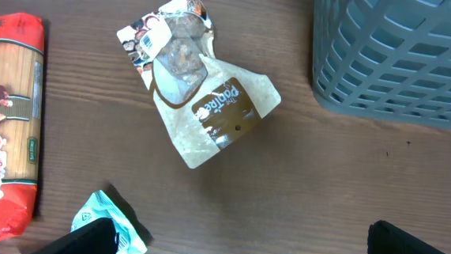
<question>Quick sanity check: is the brown-and-white snack packet located at <214, 98> closer than 39 cm to the end effector tips?</question>
<answer>Yes.</answer>
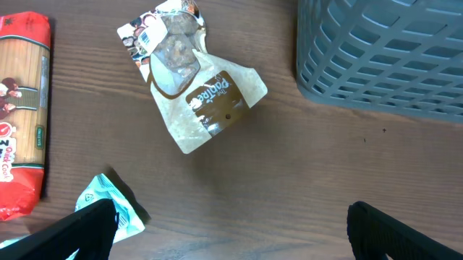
<question>Quick sanity check: is the brown-and-white snack packet located at <206, 89> closer than 50 cm to the end effector tips?</question>
<answer>Yes.</answer>
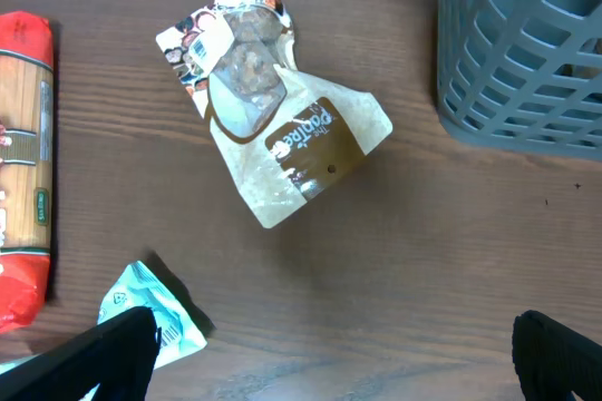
<question>Quick sanity check: is the brown-and-white snack packet located at <298, 127> closer than 50 cm to the end effector tips?</question>
<answer>Yes.</answer>
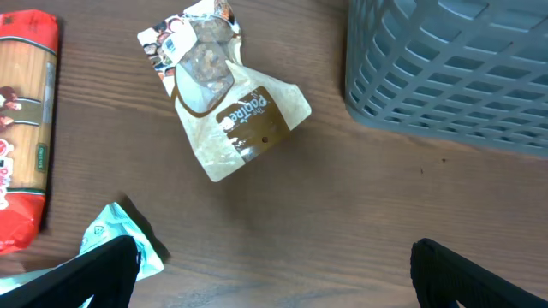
<question>Quick sanity check: is the brown-and-white snack packet located at <241, 108> closer than 20 cm to the end effector tips?</question>
<answer>No.</answer>
